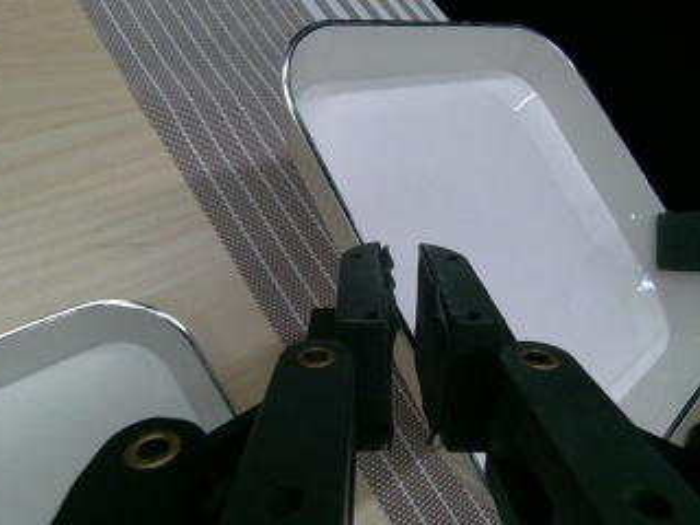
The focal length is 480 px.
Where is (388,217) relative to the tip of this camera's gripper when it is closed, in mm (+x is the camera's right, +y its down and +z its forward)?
(1, -22, 45)

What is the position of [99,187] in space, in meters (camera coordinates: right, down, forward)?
(-0.111, -0.033, 0.212)

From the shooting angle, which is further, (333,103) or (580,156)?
(580,156)

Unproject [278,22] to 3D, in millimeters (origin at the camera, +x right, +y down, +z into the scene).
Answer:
(-48, -164, 324)

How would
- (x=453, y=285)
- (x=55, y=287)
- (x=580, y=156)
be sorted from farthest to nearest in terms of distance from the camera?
(x=580, y=156)
(x=55, y=287)
(x=453, y=285)

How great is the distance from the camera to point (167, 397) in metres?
0.172

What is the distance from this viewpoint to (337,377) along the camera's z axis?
0.213ft

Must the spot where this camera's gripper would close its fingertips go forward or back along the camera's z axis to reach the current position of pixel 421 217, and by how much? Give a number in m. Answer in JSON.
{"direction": "forward", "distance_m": 0.051}

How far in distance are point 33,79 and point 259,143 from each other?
4.25 inches

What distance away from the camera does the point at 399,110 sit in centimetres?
17.8

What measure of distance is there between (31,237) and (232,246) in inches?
3.10

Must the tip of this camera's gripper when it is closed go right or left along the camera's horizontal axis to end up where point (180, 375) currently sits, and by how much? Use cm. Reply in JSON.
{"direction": "left", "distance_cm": 7.3}

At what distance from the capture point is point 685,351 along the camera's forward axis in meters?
0.186

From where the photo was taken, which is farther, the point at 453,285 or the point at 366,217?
the point at 366,217

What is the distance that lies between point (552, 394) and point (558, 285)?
13.0cm

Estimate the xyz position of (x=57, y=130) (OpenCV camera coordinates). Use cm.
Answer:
(-13.3, -6.0, 21.8)

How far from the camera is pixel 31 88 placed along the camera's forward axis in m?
0.224

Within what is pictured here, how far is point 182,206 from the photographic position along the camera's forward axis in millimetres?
223

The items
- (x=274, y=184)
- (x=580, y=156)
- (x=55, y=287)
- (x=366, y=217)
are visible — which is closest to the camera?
(x=366, y=217)

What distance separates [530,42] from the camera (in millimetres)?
201

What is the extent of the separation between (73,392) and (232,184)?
11.9cm

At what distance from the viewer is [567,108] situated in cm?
20.6

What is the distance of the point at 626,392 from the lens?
175 millimetres

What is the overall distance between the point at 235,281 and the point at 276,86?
0.139 meters

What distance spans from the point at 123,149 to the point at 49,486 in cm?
14.6

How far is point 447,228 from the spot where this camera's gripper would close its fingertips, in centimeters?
6.2

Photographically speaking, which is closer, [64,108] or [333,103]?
[333,103]
